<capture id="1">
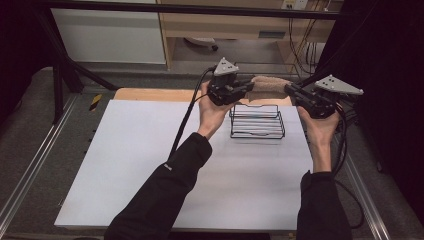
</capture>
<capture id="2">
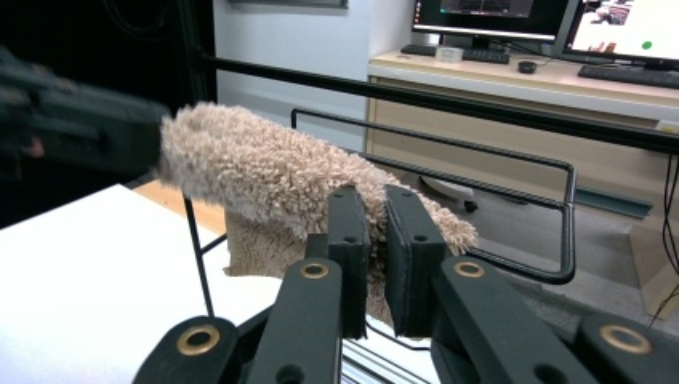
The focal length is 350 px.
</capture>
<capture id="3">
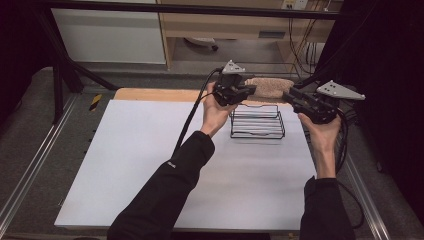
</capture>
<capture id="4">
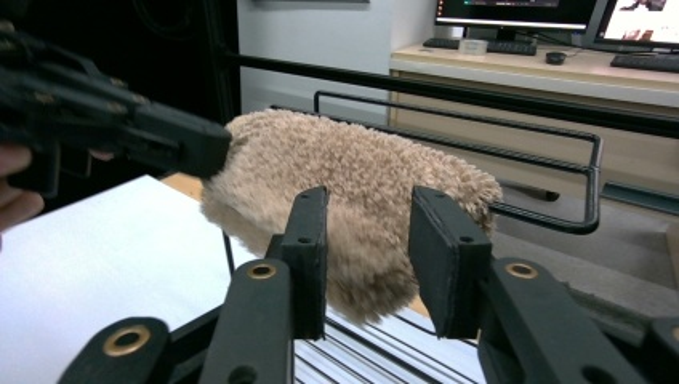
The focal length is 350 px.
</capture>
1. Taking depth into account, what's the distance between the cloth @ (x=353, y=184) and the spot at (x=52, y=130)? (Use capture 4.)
0.116 m
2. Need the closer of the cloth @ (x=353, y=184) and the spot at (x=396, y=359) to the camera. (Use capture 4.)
The cloth @ (x=353, y=184)
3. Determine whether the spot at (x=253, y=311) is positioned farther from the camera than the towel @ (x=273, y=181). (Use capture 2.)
Yep
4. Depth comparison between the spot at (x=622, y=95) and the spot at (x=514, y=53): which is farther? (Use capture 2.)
The spot at (x=514, y=53)
